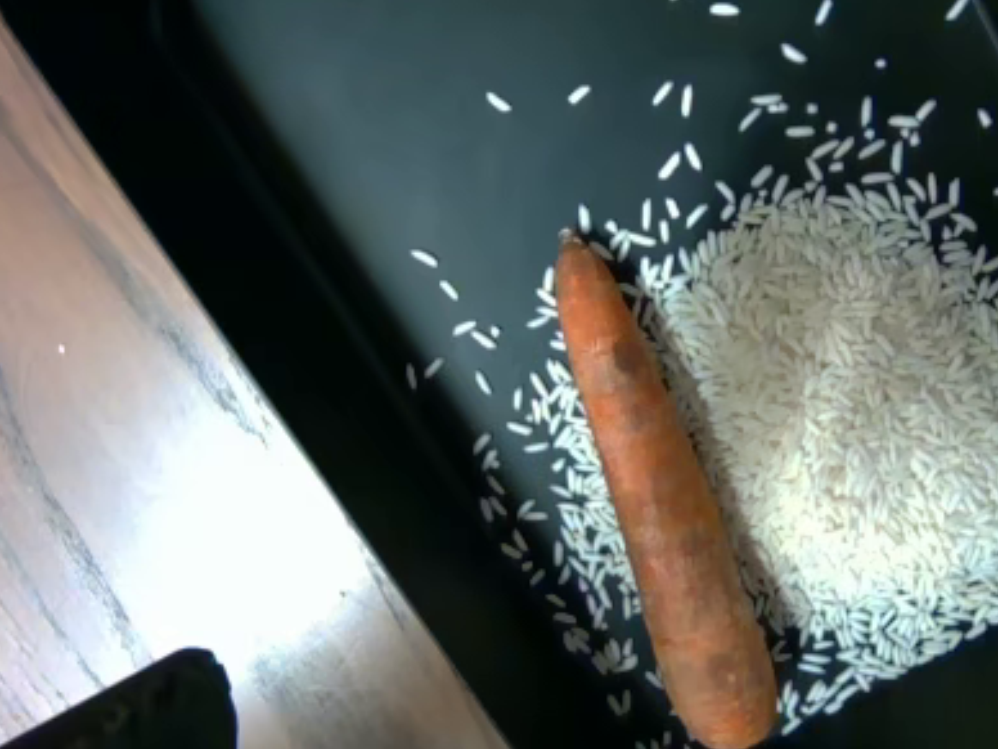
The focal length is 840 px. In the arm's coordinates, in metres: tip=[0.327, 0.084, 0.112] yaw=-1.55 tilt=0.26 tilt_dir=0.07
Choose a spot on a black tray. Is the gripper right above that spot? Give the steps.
Black tray: at (297, 166)
Going straight down, the gripper lands at: (622, 455)
Offset right in the picture ≈ -0.081 m
Offset up in the picture ≈ 0.066 m
Picture right, in the arm's axes = (cos(yaw), sin(yaw)) = (cos(-1.55), sin(-1.55)) = (0.021, -1.000)
Picture up, in the arm's axes = (-sin(yaw), cos(yaw)) = (1.000, 0.021)
Move = offset right × picture right + offset up × picture up = -0.081 × (0.021, -1.000) + 0.066 × (1.000, 0.021) = (0.064, 0.082) m
Target = tip + move = (0.327, 0.084) + (0.064, 0.082) = (0.391, 0.166) m
Length of the move = √(0.064² + 0.082²) = 0.104 m
Lined up (within 0.02 m)? 0.104 ≥ 0.02, so no
